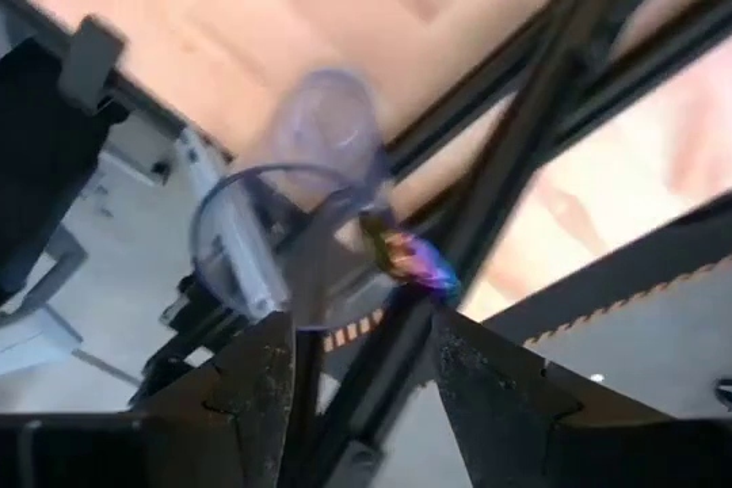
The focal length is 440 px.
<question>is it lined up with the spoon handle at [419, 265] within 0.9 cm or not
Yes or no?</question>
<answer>no</answer>
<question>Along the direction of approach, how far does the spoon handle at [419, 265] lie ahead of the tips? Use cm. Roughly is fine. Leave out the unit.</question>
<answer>5</answer>
